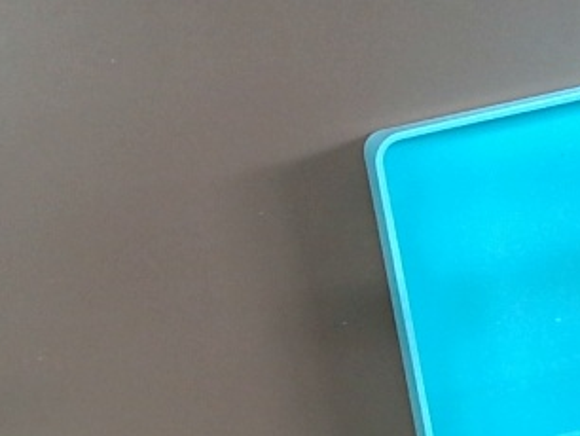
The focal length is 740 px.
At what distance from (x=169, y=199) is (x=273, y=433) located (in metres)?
0.182

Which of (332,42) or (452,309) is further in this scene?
(452,309)

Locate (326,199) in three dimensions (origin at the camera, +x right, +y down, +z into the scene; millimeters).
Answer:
(24, -11, 487)

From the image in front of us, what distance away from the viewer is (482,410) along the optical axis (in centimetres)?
52.3

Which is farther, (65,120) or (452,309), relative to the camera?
(452,309)

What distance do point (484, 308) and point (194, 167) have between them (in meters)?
0.221

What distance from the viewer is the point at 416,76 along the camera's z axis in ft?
1.561

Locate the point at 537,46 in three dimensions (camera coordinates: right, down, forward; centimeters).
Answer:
(15.9, -11.0, 47.8)

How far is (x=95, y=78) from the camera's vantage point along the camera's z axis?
46.1cm

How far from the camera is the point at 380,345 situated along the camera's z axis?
0.509m

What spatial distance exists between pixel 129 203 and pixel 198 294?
0.249 feet

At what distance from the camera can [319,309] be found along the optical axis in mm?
501

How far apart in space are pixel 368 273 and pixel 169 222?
138 mm

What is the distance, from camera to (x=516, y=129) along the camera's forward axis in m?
0.487

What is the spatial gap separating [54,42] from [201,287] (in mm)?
182

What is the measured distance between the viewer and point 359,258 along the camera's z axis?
496 millimetres

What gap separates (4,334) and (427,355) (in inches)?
11.43

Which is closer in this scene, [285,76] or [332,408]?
[285,76]

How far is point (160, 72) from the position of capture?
464 millimetres

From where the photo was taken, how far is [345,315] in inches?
19.80

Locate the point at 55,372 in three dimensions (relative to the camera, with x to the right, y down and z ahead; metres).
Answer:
(-0.160, 0.106, 0.496)
